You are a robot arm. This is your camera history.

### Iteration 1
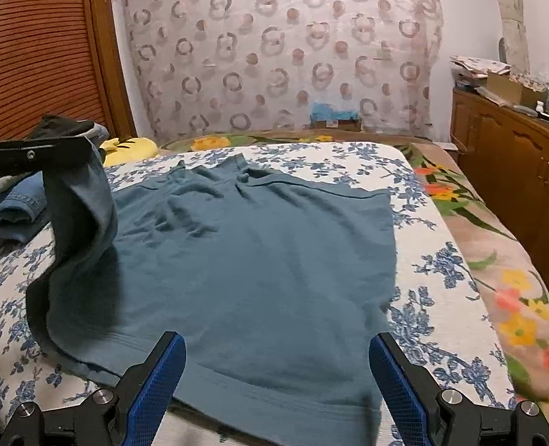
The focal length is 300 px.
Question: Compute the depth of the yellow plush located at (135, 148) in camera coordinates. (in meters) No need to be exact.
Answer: Around 1.2 metres.

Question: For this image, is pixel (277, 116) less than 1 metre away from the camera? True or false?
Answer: False.


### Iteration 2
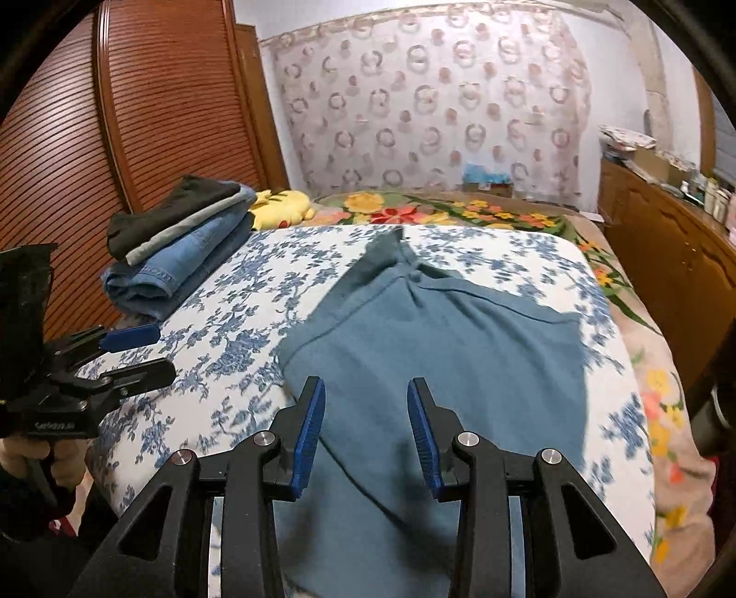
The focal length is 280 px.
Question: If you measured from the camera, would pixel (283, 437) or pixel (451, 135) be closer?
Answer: Pixel (283, 437).


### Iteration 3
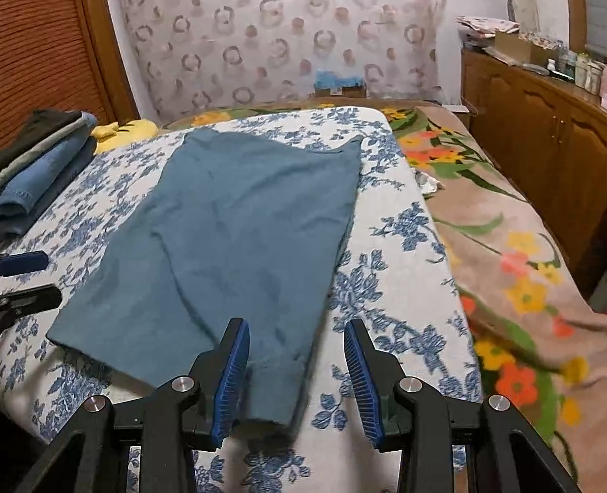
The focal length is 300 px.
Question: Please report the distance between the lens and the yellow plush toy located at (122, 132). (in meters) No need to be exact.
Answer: Around 1.1 metres.

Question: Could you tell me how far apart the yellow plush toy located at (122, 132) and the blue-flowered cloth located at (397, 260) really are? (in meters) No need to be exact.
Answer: Around 1.3 metres.

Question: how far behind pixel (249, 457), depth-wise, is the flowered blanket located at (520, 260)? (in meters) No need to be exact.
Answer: Around 0.4 metres.

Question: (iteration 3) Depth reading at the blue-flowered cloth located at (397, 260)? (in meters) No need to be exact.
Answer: Around 0.2 metres.

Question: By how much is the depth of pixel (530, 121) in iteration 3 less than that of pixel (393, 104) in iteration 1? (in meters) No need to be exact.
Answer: 0.8 metres.

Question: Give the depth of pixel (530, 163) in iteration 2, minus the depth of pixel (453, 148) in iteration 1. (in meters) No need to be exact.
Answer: -0.3 metres.

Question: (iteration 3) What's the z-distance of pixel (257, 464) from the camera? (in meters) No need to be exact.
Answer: Around 0.1 metres.

